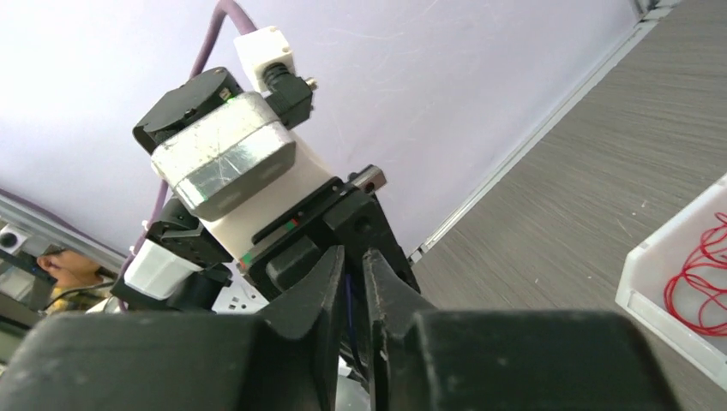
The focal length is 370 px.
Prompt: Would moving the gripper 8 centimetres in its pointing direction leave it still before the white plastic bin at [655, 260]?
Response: Yes

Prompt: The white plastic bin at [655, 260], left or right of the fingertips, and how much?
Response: Approximately 0.305 metres to the right.

